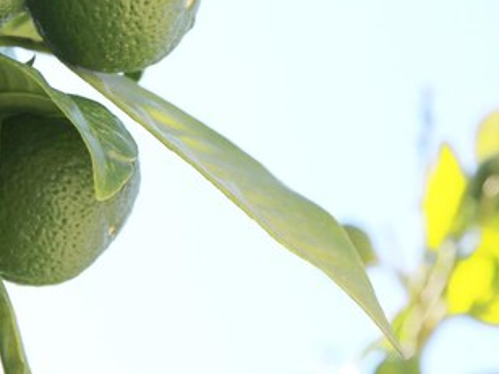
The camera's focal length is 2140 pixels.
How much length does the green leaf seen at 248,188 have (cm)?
12.9 cm
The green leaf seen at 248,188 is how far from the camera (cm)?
65.8 cm
